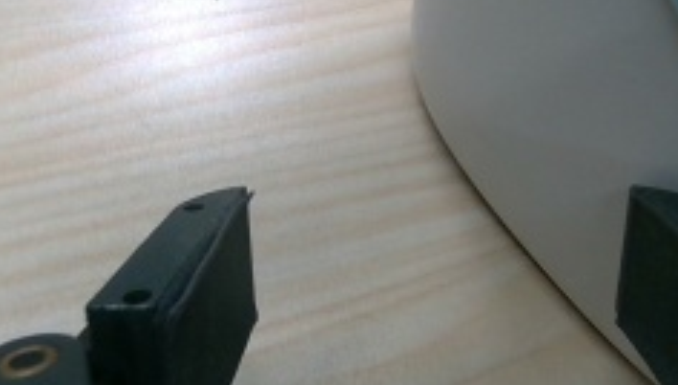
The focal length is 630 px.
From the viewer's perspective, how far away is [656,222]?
8.4cm

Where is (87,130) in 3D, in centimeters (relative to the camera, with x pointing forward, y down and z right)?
(16.0, -1.5, -6.2)

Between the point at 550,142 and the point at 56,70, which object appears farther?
the point at 56,70

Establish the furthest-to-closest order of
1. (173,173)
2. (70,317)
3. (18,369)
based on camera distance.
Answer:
(173,173) > (70,317) > (18,369)

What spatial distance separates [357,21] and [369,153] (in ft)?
0.182

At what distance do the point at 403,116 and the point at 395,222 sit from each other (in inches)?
1.45

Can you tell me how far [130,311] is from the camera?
2.67 inches

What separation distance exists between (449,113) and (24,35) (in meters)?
0.120

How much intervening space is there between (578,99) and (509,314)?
5.9 cm

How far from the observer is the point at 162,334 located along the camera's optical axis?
68 millimetres

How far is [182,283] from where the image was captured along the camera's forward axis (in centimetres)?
7.5

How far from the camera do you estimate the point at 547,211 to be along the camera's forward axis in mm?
122

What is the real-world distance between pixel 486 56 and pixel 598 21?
0.034m

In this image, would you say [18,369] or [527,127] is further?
[527,127]

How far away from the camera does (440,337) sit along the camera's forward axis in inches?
5.23

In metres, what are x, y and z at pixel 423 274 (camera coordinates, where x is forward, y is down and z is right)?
(0.142, 0.019, 0.020)

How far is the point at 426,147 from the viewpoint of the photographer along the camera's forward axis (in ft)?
0.545

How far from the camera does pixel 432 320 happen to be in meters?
0.135

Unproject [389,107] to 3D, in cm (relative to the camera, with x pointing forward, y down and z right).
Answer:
(17.5, -2.4, 1.4)

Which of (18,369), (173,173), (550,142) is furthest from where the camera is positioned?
(173,173)

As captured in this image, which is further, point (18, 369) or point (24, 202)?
point (24, 202)

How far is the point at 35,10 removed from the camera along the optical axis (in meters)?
0.187

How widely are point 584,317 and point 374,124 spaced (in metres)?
0.073
